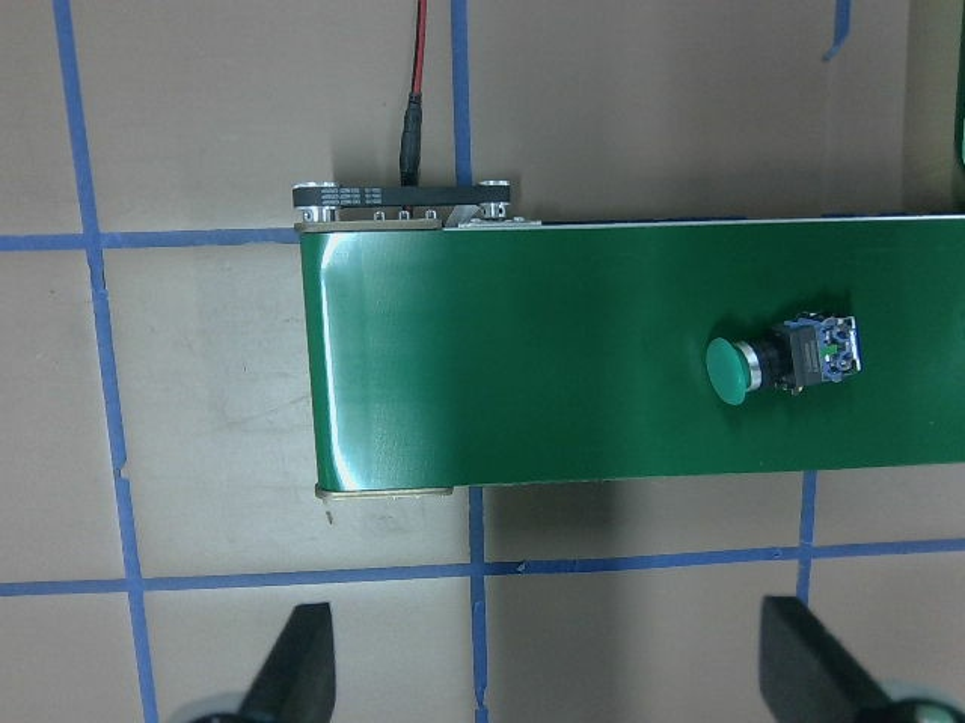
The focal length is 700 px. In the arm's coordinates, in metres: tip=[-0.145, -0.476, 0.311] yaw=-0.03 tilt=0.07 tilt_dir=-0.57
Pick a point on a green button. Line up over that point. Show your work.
Green button: pixel (729, 369)
Going straight down, the gripper lands at: (486, 402)
Gap right in the picture ≈ 0.136 m
Gap up in the picture ≈ 0.016 m
Picture right, in the arm's axes = (cos(yaw), sin(yaw)) = (cos(-0.03), sin(-0.03)) = (1.000, -0.030)
Picture up, in the arm's axes = (-sin(yaw), cos(yaw)) = (0.030, 1.000)
Move = gap right * picture right + gap up * picture up = 0.136 * (1.000, -0.030) + 0.016 * (0.030, 1.000) = (0.136, 0.012) m
Goal = tip + move = (-0.145, -0.476) + (0.136, 0.012) = (-0.009, -0.464) m
Length of the move = sqrt(0.136^2 + 0.012^2) = 0.137 m
Already lined up (within 0.02 m)? 0.137 >= 0.02, so no
